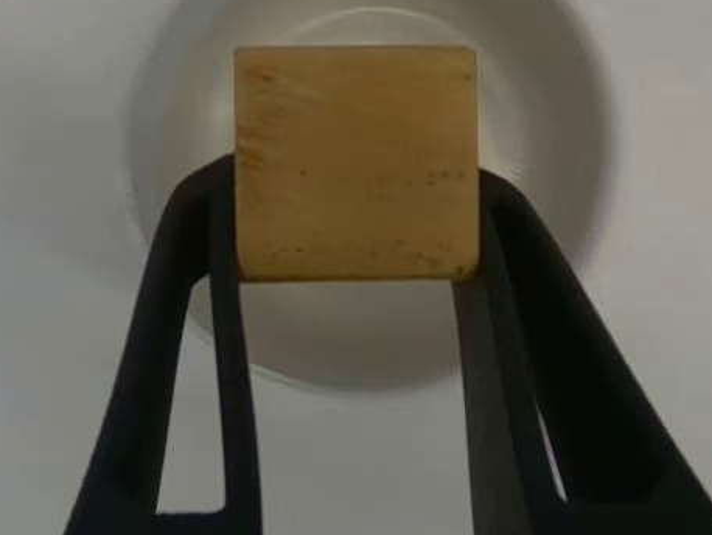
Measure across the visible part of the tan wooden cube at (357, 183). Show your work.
Real size ~ 2.6 cm
Edge pixels: (357, 45), (357, 280)
Apparent size = 280 - 45 = 235 px
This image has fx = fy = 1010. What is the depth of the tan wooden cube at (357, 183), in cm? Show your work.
Distance from the camera = focal length * real size / apparent size = 1010 * 2.6 / 235 = 11.2 cm
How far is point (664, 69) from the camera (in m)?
0.277
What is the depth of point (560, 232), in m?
0.243
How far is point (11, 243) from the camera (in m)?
0.302
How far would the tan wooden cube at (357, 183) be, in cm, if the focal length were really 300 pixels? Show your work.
Distance from the camera = focal length * real size / apparent size = 300 * 2.6 / 235 = 3.3 cm
